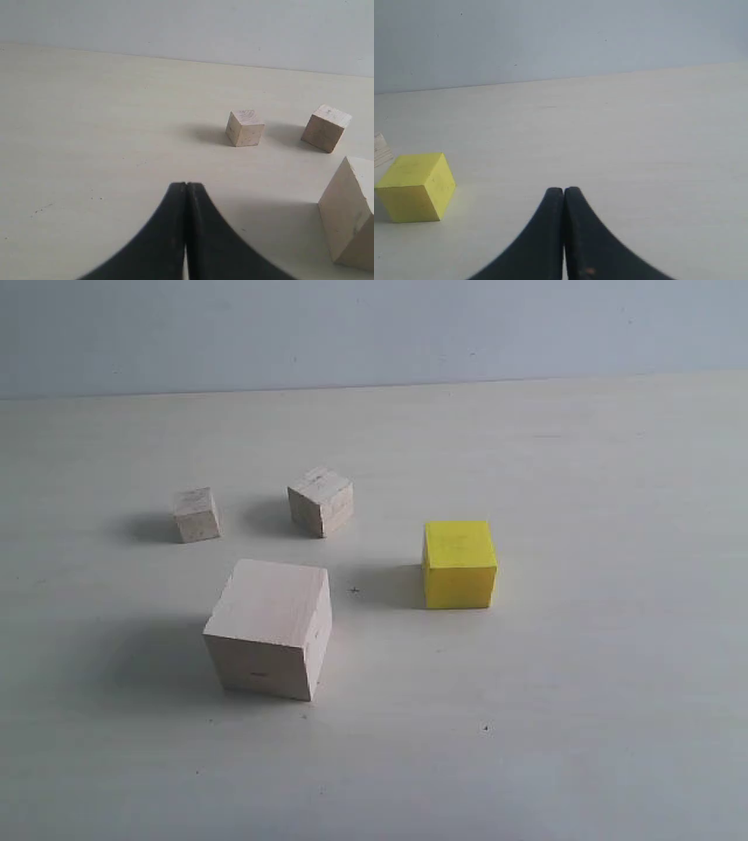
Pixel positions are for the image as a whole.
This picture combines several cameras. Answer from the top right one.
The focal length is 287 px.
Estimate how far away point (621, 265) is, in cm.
6.5
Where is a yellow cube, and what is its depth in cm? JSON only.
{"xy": [416, 186], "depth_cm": 32.0}
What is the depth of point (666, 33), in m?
0.616
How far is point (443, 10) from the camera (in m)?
0.603
